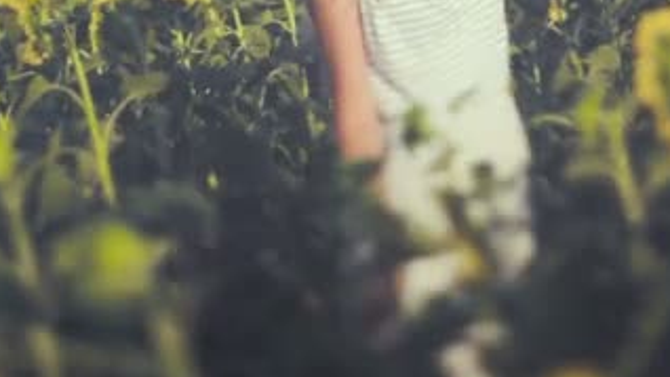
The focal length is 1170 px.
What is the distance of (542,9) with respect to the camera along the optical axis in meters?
3.99

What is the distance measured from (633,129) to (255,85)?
1.42 m

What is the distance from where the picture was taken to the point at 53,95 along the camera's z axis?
404cm

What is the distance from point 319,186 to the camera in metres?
1.71

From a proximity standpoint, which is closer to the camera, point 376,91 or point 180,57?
point 376,91

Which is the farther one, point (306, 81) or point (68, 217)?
point (306, 81)

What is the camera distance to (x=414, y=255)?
57.6 inches

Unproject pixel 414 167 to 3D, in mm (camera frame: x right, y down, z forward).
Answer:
(149, -39, 2204)

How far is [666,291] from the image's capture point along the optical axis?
127cm

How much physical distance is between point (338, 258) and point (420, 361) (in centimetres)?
33

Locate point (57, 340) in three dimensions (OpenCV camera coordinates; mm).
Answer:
(-338, 185, 1424)

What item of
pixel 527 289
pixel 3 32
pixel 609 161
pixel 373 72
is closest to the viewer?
pixel 527 289

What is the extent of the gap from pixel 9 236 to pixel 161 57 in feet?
8.05

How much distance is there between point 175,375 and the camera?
1247mm

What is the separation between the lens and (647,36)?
5.35ft

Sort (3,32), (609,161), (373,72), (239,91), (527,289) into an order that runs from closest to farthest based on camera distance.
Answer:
1. (527,289)
2. (609,161)
3. (373,72)
4. (239,91)
5. (3,32)

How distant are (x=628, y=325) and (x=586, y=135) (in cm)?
35

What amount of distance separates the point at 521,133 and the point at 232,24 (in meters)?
2.21

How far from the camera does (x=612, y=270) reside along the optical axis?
1.51 m

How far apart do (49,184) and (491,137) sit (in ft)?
3.18

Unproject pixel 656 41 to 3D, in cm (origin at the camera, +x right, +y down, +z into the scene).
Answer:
(44, -20, 161)

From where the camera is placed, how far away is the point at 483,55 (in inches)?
93.9
